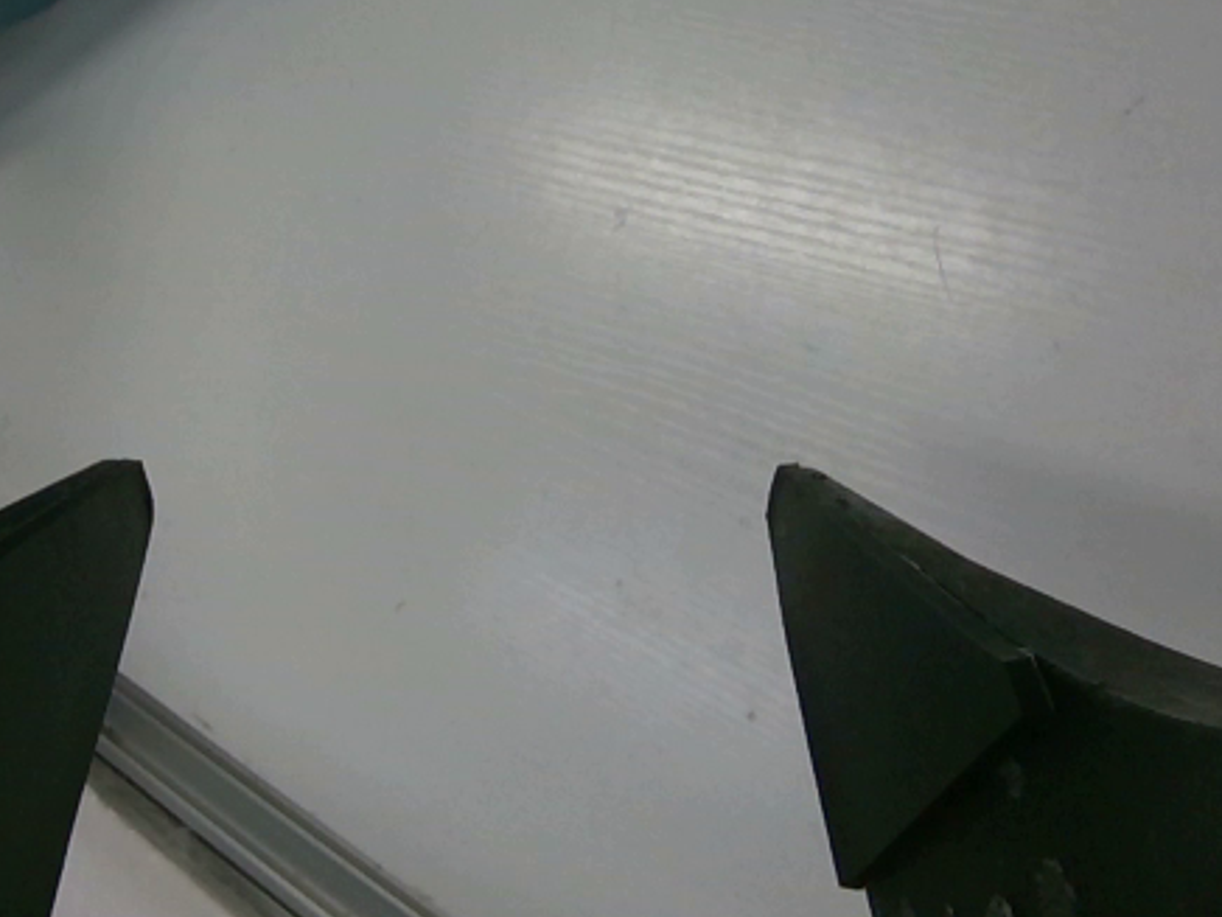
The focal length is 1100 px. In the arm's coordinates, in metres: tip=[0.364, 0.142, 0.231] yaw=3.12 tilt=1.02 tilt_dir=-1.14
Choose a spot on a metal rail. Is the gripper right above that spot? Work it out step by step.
Metal rail: pixel (276, 837)
Going straight down, the gripper lands at: (901, 421)
Error right in the image ≈ -0.270 m
Error up in the image ≈ -0.193 m
Image right, in the arm's axes = (cos(yaw), sin(yaw)) = (cos(3.12), sin(3.12)) = (-1.000, 0.022)
Image up, in the arm's axes = (-sin(yaw), cos(yaw)) = (-0.022, -1.000)
Move = error right · image right + error up · image up = -0.270 · (-1.000, 0.022) + (-0.193) · (-0.022, -1.000) = (0.274, 0.187) m
New position = tip + move = (0.364, 0.142) + (0.274, 0.187) = (0.638, 0.329) m
Distance to move = √(0.274² + 0.187²) = 0.332 m
Lined up (within 0.02 m)? 0.332 ≥ 0.02, so no
